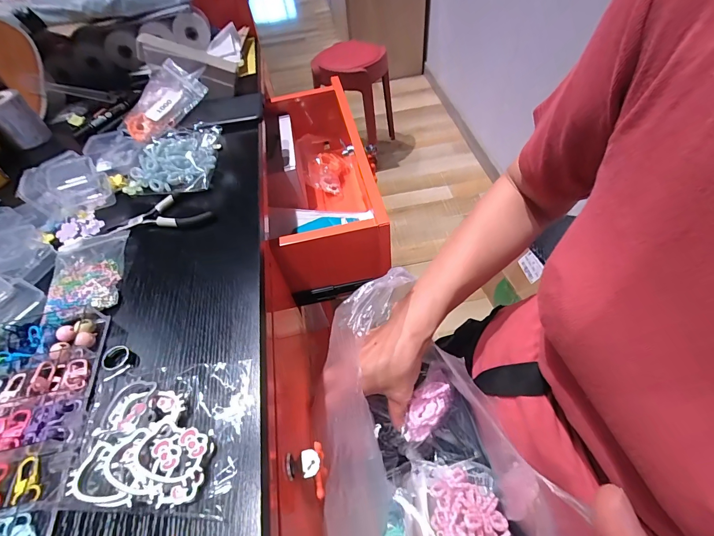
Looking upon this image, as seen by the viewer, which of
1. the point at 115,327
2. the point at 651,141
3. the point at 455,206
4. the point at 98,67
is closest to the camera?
the point at 651,141

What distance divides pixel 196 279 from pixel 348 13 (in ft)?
5.727

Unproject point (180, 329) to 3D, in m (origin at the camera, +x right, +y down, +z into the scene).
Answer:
(-0.148, 0.052, 0.291)

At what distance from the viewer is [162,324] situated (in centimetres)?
29.7

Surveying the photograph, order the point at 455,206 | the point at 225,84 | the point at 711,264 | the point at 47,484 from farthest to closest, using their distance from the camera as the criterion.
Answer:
the point at 455,206 > the point at 225,84 > the point at 47,484 > the point at 711,264

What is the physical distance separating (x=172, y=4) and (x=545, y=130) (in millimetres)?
599

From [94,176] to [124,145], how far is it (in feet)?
0.249

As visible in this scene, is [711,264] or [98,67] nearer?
[711,264]

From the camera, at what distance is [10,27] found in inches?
18.28

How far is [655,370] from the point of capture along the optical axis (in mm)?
189

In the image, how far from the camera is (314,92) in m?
0.615

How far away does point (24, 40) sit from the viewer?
47.4 cm

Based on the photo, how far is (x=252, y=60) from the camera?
619 millimetres

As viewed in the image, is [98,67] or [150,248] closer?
[150,248]

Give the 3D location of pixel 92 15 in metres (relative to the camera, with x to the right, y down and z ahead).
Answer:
(-0.390, -0.373, 0.509)

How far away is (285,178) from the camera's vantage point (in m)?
0.559

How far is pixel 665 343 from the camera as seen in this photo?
0.186 meters

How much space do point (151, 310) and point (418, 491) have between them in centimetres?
33.5

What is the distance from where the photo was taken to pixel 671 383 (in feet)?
0.597

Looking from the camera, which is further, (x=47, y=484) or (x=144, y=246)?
(x=144, y=246)

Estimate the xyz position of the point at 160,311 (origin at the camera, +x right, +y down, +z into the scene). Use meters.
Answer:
(-0.175, 0.039, 0.307)

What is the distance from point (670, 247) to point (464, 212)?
1.216 meters

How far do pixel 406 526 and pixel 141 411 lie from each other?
266 mm
